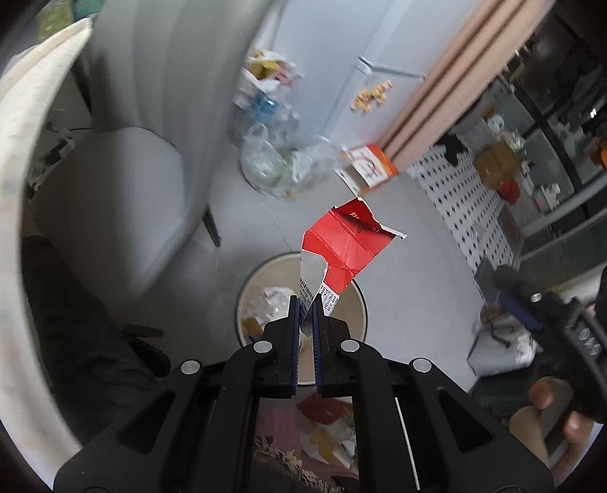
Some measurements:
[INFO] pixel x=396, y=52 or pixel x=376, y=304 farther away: Pixel x=376, y=304
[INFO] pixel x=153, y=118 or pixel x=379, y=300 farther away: Pixel x=379, y=300
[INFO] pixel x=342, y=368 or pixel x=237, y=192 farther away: Pixel x=237, y=192
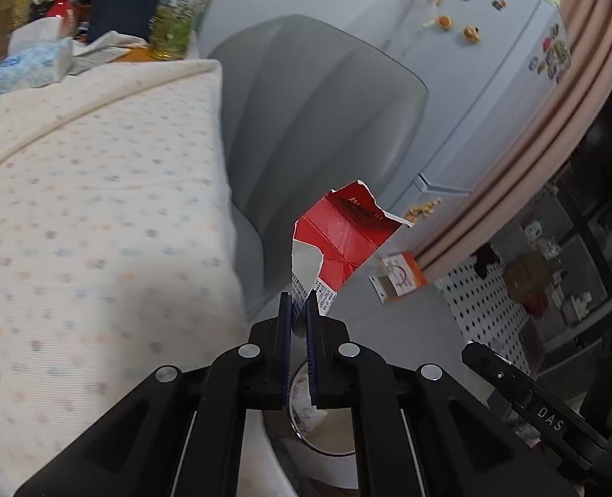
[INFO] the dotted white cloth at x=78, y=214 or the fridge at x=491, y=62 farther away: The fridge
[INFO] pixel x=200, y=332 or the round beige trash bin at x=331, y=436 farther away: The round beige trash bin at x=331, y=436
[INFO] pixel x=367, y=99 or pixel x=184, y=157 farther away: Pixel x=367, y=99
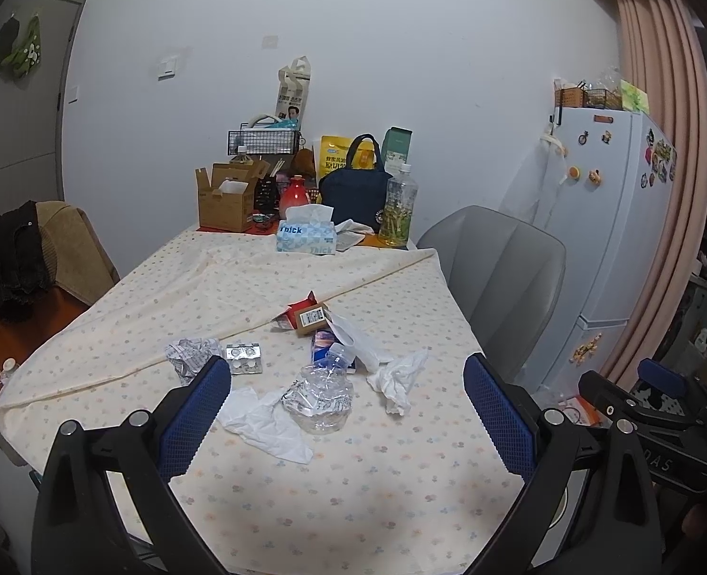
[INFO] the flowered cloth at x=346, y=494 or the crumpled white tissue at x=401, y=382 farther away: The crumpled white tissue
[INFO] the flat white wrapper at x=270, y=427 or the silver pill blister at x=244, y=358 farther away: The silver pill blister
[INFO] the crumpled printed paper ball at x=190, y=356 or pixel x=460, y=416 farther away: Pixel x=460, y=416
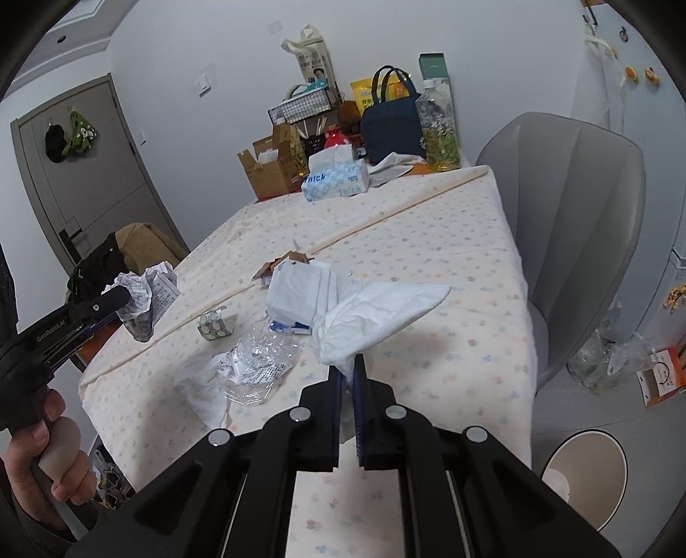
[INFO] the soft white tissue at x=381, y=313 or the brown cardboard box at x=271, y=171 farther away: The brown cardboard box
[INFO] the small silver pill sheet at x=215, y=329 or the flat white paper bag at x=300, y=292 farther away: The small silver pill sheet
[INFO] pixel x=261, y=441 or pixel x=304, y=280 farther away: Pixel x=304, y=280
